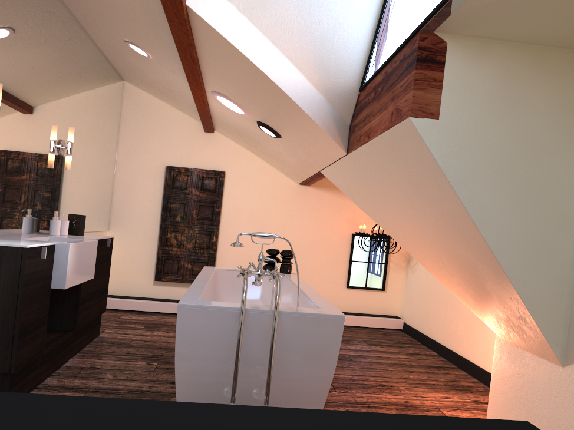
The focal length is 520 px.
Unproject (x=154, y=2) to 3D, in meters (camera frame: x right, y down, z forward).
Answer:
(-0.70, -1.12, 2.79)

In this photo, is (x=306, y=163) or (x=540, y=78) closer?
(x=540, y=78)

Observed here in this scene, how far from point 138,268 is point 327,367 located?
3.71 m

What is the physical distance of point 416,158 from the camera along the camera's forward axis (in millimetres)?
2369

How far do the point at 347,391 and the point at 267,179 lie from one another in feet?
9.87

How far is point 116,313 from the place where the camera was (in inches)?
212

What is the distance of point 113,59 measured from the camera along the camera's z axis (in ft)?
16.2

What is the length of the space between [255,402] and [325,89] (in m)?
1.84

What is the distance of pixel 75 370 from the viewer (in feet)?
11.1

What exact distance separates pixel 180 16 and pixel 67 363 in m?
2.39

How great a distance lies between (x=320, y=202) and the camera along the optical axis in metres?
5.99

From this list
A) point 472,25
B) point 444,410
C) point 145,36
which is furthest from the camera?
point 145,36

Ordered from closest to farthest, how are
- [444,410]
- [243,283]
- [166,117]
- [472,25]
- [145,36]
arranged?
[472,25]
[243,283]
[444,410]
[145,36]
[166,117]

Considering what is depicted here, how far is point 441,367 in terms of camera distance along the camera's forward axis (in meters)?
4.32

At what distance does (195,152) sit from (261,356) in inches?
147

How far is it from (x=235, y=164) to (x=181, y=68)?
209cm

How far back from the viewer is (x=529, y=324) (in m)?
2.30

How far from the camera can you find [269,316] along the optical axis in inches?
97.2

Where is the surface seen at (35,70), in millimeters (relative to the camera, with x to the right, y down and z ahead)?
(-1627, -935, 3404)

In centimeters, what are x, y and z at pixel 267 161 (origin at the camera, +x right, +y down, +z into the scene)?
(-21, -60, 581)

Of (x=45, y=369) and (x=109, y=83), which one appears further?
(x=109, y=83)

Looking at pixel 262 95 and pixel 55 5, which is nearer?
pixel 262 95

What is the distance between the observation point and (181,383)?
2.54m
